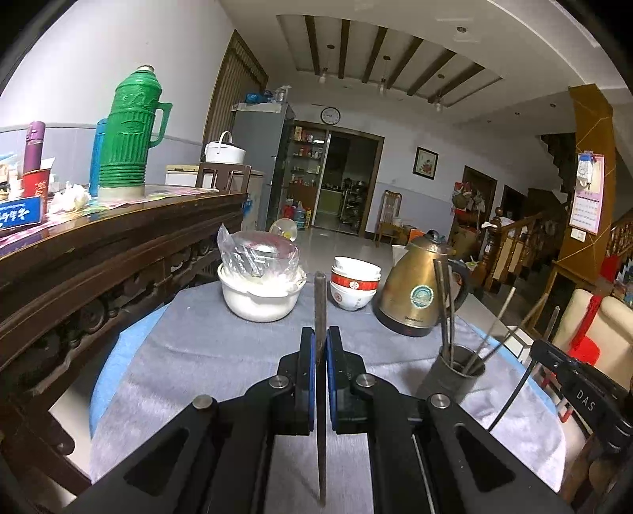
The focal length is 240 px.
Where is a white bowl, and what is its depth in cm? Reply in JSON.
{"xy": [253, 307], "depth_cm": 44.0}
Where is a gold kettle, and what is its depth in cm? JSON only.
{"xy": [407, 307], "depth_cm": 50.2}
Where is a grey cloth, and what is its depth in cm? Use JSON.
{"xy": [198, 348], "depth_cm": 35.5}
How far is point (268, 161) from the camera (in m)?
2.606
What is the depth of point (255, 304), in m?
0.435
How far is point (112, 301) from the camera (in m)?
0.315
